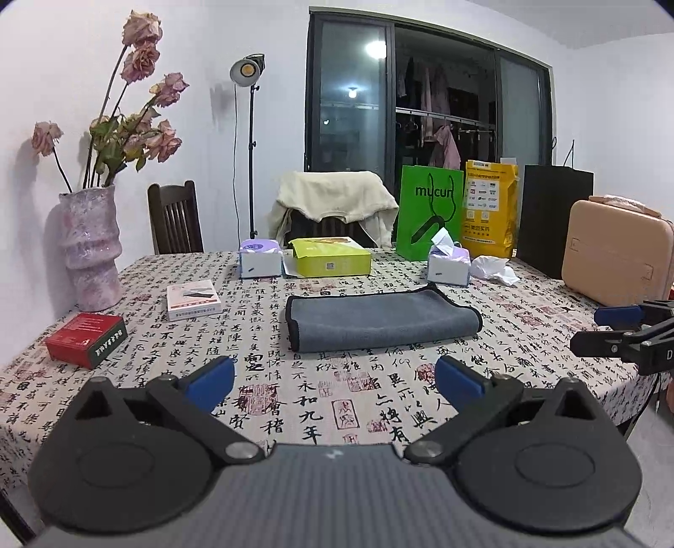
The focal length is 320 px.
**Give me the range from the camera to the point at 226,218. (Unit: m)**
1.90 m from the camera.

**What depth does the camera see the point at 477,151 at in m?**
Around 3.09 m.

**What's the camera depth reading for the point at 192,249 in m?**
1.32 m.

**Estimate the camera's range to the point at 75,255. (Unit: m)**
Depth: 0.44 m.

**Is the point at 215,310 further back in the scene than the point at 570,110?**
No.

